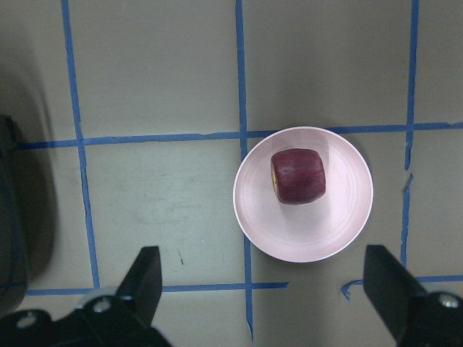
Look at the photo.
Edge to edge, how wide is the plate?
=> 19 cm
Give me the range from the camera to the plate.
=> 50 cm
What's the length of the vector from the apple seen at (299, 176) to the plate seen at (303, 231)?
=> 13 cm
